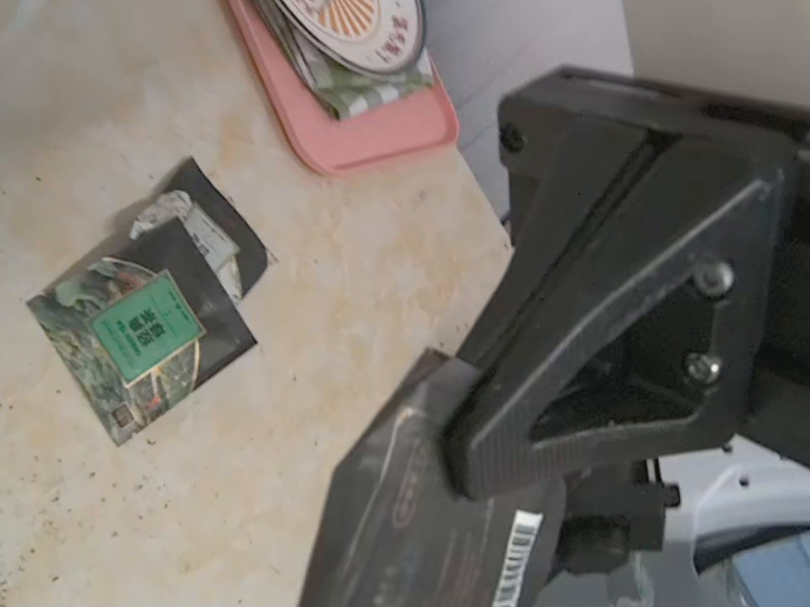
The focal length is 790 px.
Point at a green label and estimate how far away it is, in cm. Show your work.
Pixel: (144, 326)
Endpoints: (107, 353), (186, 302)
Size in pixels = √((186 - 107)² + (353 - 302)²) = 94 px
Real size ≈ 4.6 cm
Distance = focal length × real size / size in pixels = 790 × 4.6 / 94 = 38.7 cm
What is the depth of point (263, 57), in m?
0.547
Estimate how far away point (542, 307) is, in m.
0.147
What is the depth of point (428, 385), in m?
0.134
